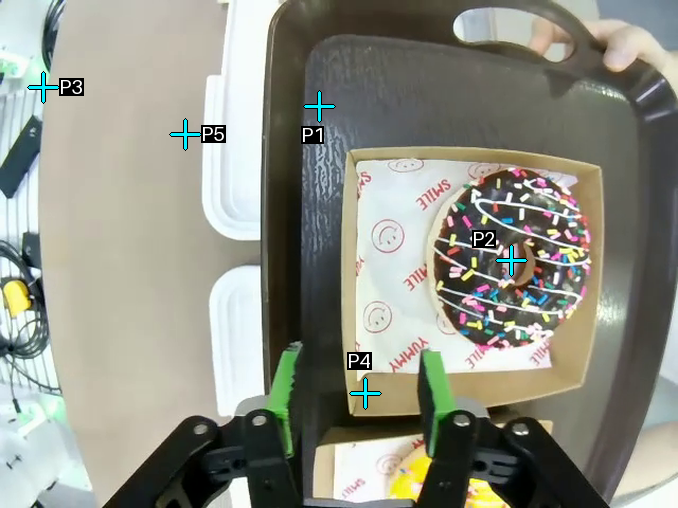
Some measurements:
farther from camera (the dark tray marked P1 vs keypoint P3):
keypoint P3
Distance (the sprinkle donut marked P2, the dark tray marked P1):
12.7 centimeters
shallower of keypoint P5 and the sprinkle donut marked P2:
the sprinkle donut marked P2
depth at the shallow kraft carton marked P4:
19.2 centimeters
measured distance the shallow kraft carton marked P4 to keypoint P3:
73.4 centimeters
